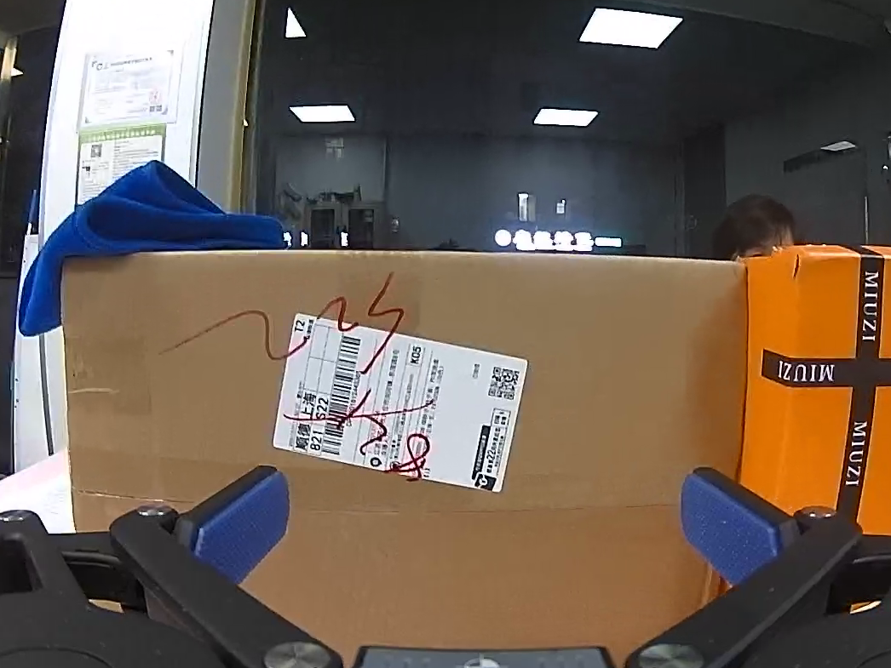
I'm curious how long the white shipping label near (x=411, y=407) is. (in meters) Around 0.129 meters
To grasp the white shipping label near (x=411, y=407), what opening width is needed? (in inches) Around 3.0 inches
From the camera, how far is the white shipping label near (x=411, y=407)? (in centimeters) Around 34.1 centimeters
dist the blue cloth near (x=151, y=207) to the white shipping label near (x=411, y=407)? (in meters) Around 0.192 meters
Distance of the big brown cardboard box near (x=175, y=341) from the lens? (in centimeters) Around 32.8 centimeters
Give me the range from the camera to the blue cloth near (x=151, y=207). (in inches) Around 13.1 inches
